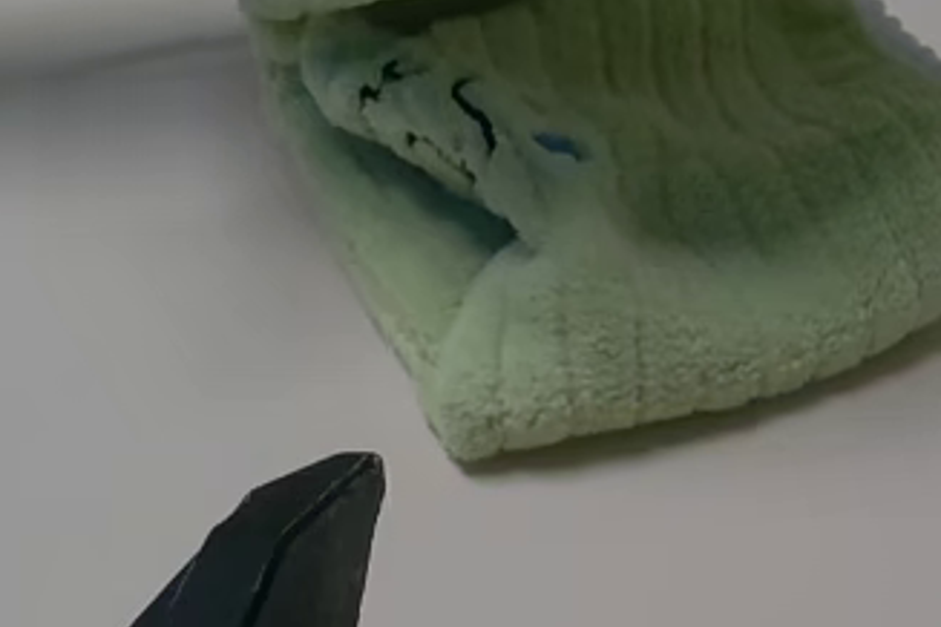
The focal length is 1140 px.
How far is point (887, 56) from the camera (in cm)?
25.3
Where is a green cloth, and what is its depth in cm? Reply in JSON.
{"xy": [640, 179], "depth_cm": 23.7}
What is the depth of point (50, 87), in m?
0.31
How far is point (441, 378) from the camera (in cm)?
21.8
